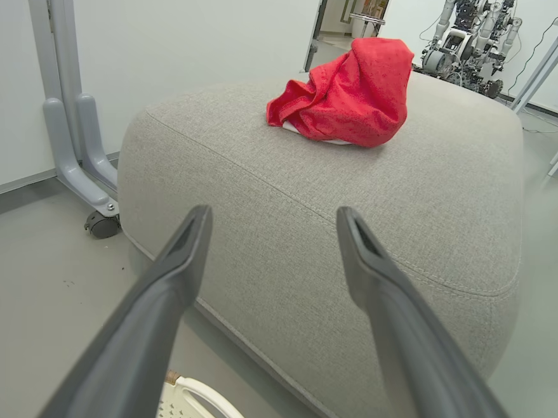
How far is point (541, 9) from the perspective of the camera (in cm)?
281.2

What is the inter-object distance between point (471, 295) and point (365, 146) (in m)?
0.193

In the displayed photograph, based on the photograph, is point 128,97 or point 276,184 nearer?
point 276,184

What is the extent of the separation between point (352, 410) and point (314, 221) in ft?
0.688

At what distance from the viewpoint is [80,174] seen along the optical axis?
0.662 meters

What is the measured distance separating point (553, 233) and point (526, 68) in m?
2.845

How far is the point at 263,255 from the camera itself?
333mm

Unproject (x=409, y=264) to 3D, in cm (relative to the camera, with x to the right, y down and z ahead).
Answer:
(11.8, 4.9, 28.6)

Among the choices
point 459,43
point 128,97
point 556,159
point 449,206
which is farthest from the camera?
point 459,43

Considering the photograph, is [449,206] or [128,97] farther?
[128,97]

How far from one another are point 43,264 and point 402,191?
0.626 metres

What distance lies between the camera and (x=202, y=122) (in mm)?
399

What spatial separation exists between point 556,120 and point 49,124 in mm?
3709

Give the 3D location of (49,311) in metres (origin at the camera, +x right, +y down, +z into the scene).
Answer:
(-0.379, 0.171, 0.494)

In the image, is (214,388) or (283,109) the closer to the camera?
(283,109)

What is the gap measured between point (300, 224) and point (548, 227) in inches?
49.63

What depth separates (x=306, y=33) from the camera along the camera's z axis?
1.234m

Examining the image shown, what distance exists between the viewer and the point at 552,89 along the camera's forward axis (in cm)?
292.0

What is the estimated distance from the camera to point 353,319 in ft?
0.971

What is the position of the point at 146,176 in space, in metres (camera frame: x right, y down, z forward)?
(-0.181, -0.045, 0.415)

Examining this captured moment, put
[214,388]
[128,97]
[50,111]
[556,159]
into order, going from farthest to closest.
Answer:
[556,159] > [128,97] > [50,111] > [214,388]

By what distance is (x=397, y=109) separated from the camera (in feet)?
1.121

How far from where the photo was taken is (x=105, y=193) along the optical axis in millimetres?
644
